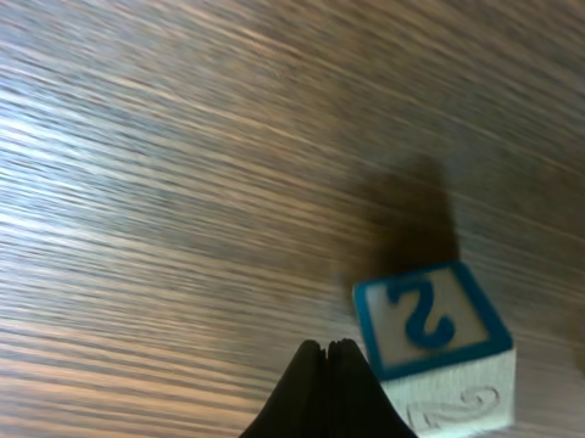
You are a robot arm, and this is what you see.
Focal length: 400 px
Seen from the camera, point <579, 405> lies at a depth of fourteen centimetres.
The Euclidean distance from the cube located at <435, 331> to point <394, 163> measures four centimetres.
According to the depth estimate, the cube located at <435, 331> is eight centimetres from the camera.
